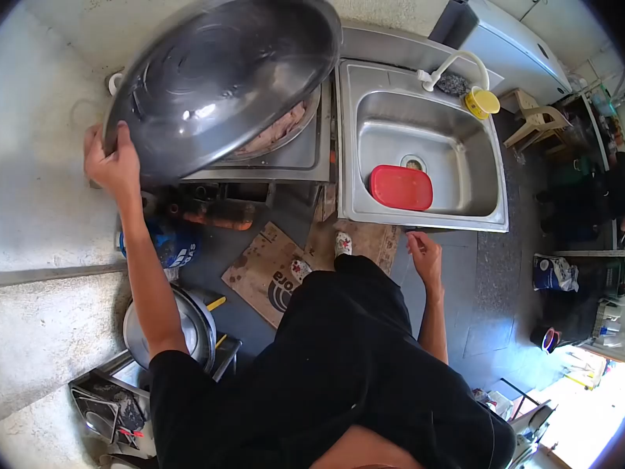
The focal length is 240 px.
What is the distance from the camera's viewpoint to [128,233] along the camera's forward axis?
0.258 m

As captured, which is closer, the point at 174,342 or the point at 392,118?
the point at 174,342

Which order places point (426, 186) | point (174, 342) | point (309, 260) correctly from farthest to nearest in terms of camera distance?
point (309, 260), point (426, 186), point (174, 342)

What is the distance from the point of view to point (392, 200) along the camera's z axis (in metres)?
0.768

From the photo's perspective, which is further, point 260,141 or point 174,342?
point 260,141

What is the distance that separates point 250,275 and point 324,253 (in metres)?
0.488

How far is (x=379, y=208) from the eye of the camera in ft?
2.050

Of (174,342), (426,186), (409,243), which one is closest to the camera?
(174,342)

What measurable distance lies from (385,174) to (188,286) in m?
1.369

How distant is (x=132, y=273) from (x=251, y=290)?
4.039 feet

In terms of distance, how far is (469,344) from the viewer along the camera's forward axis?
1.462m

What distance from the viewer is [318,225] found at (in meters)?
1.426

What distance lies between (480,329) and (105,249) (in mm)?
2582

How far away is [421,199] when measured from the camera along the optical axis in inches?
30.50

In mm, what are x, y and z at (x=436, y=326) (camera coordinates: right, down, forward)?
(266, 193, 432)

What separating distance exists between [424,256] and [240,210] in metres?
1.065

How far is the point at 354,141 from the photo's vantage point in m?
0.633

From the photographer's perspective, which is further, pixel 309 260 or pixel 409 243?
pixel 309 260

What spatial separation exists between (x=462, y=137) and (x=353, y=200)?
605 millimetres

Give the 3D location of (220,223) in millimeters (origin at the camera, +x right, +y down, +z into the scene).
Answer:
(-541, -64, 1344)

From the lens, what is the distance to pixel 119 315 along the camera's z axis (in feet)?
2.588

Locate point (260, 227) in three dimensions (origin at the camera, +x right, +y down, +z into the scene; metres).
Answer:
(-0.326, -0.042, 1.468)

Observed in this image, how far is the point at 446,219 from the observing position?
66.1 cm
